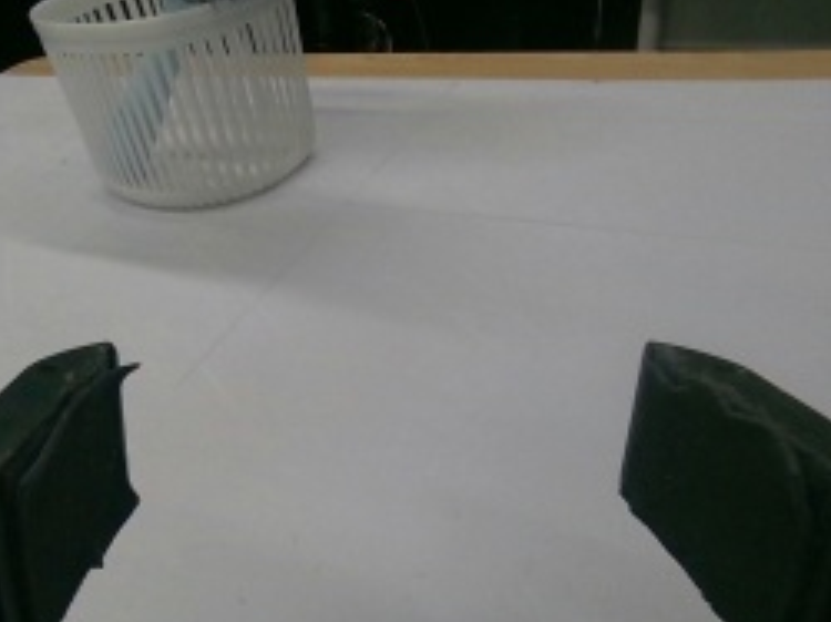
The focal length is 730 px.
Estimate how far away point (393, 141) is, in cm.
38.3
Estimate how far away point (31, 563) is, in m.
0.07
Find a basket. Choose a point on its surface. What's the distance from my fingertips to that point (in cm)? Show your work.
Where the fingertips would meet: at (375, 410), depth ≈ 11.2 cm
Basket: at (184, 94), depth ≈ 32.0 cm
Forward = object depth - fingertip depth = 32.0 - 11.2 = 20.8 cm
Right of the fingertips ≈ -6.8 cm
Down from the fingertips ≈ -12.8 cm
Distance = √(forward² + right² + down²) = √(20.8² + (-6.8)² + (-12.8)²) = 25.4 cm
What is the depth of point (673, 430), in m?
0.09
